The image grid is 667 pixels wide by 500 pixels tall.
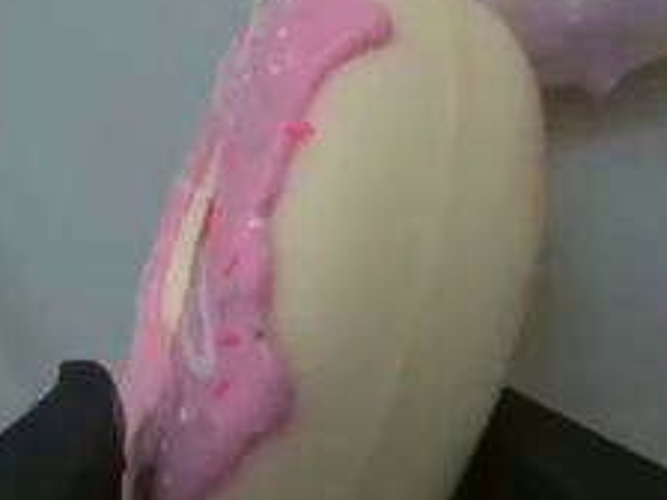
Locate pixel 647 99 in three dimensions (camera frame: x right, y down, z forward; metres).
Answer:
(0.044, -0.022, 0.146)

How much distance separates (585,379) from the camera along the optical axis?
0.14 m

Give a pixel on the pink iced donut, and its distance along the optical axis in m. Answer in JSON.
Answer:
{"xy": [346, 337], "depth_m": 0.080}

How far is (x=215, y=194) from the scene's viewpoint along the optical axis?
91 millimetres

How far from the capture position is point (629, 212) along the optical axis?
14.4cm

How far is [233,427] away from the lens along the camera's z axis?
0.08m

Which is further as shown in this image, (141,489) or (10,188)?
(10,188)

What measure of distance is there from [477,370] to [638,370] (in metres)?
0.06

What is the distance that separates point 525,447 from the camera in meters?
0.09

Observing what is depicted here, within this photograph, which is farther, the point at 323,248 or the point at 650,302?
the point at 650,302

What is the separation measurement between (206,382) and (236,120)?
0.03 m

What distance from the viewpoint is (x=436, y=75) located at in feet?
0.28

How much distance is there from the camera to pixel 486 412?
3.56 inches

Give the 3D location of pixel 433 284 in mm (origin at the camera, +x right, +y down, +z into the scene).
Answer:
(8, 3, 82)

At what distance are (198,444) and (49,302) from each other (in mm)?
100

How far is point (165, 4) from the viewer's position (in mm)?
178

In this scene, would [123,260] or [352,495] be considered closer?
[352,495]

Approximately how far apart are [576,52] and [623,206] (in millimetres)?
25
